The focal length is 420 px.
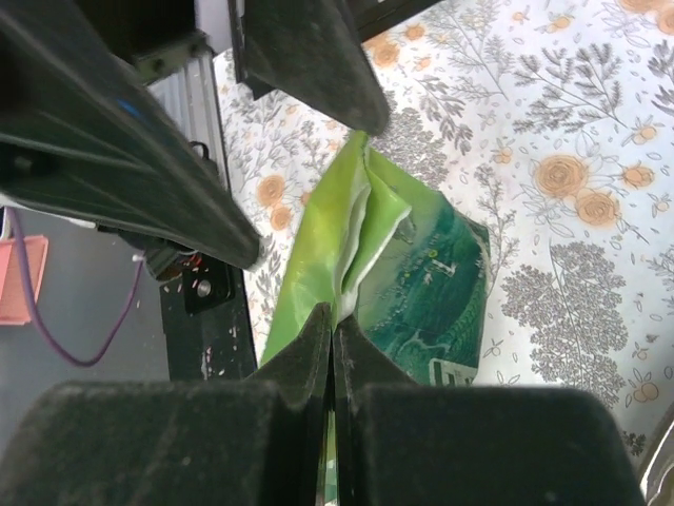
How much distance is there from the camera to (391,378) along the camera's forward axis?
81 mm

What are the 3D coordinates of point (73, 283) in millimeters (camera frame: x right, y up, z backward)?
(-399, -38, -620)

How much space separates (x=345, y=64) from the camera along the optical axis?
0.533 feet

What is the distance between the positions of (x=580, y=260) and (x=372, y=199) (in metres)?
0.243

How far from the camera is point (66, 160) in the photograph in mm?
122

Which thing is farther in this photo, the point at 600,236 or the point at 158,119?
the point at 600,236

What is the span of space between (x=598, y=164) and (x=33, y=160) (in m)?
0.383

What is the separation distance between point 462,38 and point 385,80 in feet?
0.292

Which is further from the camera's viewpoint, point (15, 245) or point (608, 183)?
point (15, 245)

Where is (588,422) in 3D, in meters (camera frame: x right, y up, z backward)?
(0.020, -0.013, -0.033)

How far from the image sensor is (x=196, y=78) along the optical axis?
611mm

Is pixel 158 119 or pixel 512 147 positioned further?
pixel 512 147

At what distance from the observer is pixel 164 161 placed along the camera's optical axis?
0.332 ft

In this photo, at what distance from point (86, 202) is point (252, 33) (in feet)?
0.343

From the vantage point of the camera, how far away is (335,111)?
178 mm

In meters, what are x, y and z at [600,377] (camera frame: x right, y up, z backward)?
(0.196, -0.089, -0.305)

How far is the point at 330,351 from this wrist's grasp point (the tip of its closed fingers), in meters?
0.048

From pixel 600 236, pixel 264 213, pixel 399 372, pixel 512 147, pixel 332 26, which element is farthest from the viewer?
pixel 264 213

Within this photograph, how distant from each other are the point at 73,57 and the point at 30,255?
0.741m

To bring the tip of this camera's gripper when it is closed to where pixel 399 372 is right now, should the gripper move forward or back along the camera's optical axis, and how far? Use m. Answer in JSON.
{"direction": "back", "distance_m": 0.063}

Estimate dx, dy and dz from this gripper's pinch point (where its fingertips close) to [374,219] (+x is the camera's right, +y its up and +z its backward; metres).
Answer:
(0.016, 0.034, -0.015)

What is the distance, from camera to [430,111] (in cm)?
42.5

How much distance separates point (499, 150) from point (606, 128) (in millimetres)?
86

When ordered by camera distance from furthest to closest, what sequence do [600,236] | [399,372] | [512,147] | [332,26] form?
[512,147]
[600,236]
[332,26]
[399,372]

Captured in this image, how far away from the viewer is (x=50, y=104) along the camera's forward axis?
108mm

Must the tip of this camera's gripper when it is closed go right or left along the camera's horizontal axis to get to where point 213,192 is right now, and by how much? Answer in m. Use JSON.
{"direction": "left", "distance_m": 0.031}

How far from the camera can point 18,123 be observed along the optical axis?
4.25 inches
